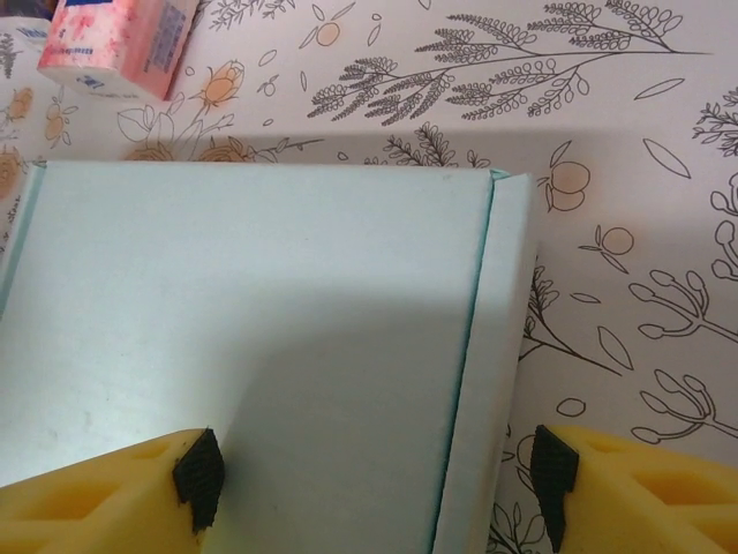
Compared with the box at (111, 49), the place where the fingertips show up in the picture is lower.
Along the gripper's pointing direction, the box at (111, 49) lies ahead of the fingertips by 11.3 cm.
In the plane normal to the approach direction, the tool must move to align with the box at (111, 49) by 9.6 cm to the left and 7.8 cm up.
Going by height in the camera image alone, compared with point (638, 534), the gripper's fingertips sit higher.
